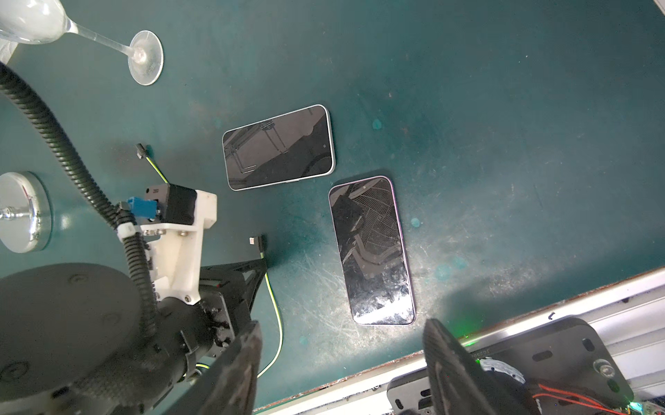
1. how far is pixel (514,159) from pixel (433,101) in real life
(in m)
about 0.087 meters
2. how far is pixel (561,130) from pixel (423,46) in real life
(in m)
about 0.136 meters
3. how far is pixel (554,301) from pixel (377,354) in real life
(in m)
about 0.174 meters
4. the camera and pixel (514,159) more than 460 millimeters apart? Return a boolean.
false
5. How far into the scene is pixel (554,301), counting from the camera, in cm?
about 20.5 centimeters
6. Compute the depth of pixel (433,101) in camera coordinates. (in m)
about 0.223 meters
